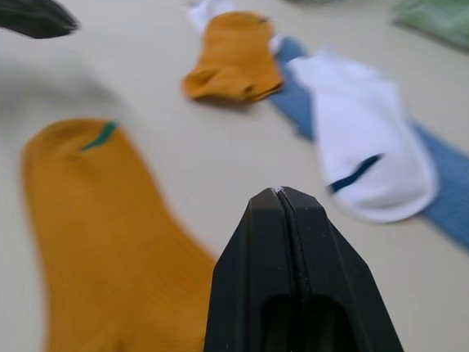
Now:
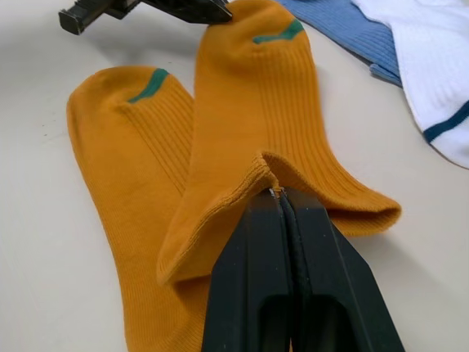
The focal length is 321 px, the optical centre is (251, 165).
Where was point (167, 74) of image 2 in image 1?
[116, 127]
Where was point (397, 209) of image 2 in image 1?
hidden
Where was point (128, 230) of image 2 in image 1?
[61, 266]
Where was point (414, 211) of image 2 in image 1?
hidden
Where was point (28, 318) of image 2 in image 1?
out of view
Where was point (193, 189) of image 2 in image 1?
[123, 231]
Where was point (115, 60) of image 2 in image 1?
[75, 110]
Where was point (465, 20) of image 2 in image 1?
[375, 91]
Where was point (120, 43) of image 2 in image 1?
[82, 96]
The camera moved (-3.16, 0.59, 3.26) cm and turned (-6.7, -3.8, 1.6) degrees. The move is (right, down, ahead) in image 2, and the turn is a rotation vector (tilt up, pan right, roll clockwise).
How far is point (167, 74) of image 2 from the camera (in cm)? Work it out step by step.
Match in image 1: (116, 127)
Lens distortion: small
Corrected for the turn = (116, 127) rotated by (6.7, 3.8, -1.6) degrees = (137, 93)
Disparity in x = 137 - 167 = -30 px
Pixels from centre = 137 - 251 = -114 px
Depth = (focal length · move right - pixels from centre · move ahead) / disparity = (321 · (-3.16) - (-114) · 3.26) / (-30) = (-1014.36 - (-371.64)) / (-30) = -642.72 / (-30) = 21.4 cm
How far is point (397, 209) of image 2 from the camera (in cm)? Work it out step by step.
Match in image 1: hidden, so can't triangulate
Estimated depth ≈ 13.4 cm
